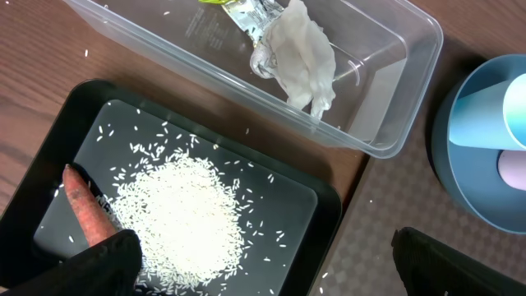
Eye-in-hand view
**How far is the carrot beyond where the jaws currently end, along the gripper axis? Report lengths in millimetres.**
117 millimetres

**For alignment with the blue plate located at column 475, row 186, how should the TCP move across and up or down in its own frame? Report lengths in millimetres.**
right by 267 millimetres, then down by 118 millimetres

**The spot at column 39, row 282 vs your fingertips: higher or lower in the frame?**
lower

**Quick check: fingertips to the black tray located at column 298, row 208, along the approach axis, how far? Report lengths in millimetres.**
167 millimetres

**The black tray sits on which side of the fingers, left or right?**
right

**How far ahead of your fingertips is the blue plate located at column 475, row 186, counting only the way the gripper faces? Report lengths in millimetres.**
210 millimetres

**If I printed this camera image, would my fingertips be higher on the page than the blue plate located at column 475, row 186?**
no

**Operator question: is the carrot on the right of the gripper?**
no

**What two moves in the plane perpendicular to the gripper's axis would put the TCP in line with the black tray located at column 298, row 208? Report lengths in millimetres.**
right by 38 millimetres, then down by 119 millimetres

